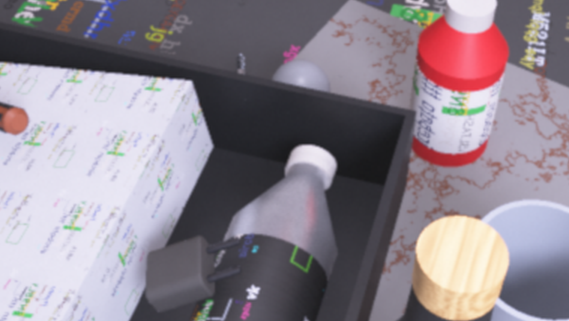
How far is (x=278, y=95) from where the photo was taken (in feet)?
1.839

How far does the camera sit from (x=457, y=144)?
0.591 m

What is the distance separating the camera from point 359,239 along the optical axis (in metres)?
0.568

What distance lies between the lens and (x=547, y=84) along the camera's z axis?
660 mm

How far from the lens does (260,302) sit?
465mm

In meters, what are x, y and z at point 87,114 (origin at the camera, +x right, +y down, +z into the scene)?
(-0.116, -0.027, 0.539)

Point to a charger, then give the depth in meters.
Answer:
(185, 272), 0.467 meters

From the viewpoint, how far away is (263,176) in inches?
23.74

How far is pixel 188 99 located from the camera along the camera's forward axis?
1.783ft

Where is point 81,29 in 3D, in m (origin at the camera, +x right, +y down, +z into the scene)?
(-0.157, -0.103, 0.706)

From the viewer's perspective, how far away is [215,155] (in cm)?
61.6
